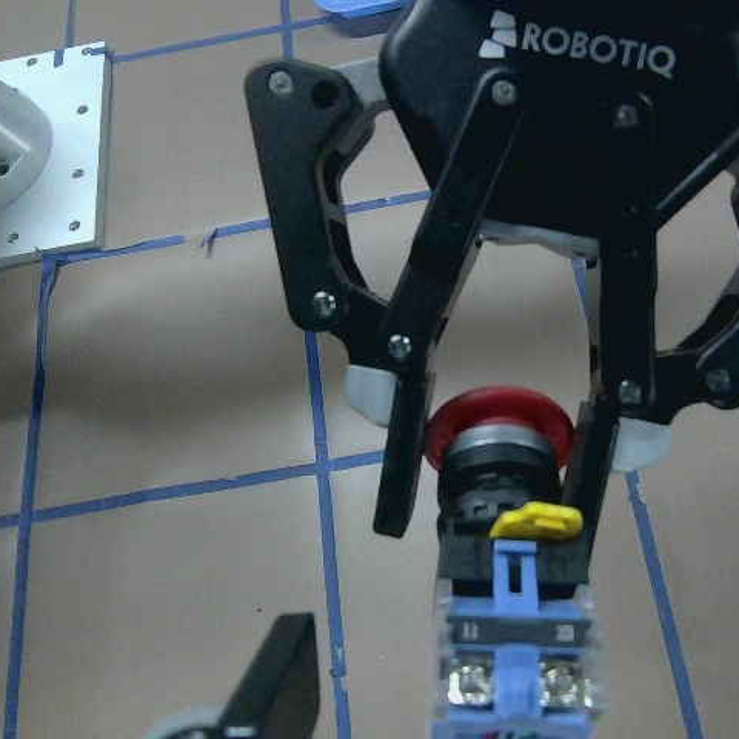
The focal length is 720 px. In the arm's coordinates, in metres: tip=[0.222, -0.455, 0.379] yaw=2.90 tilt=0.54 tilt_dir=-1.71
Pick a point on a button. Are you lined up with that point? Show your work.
Button: pixel (511, 595)
Where the gripper would land: (530, 633)
Error right in the image ≈ -0.004 m
Error up in the image ≈ 0.009 m
Image right, in the arm's axes = (cos(yaw), sin(yaw)) = (cos(2.90), sin(2.90)) = (-0.971, 0.239)
Image up, in the arm's axes = (-sin(yaw), cos(yaw)) = (-0.239, -0.971)
Move = error right × image right + error up × image up = -0.004 × (-0.971, 0.239) + 0.009 × (-0.239, -0.971) = (0.002, -0.010) m
New position = tip + move = (0.222, -0.455) + (0.002, -0.010) = (0.224, -0.465) m
Distance to move = √(0.002² + (-0.010)²) = 0.010 m
Lined up (within 0.02 m)? 0.010 < 0.02, so yes
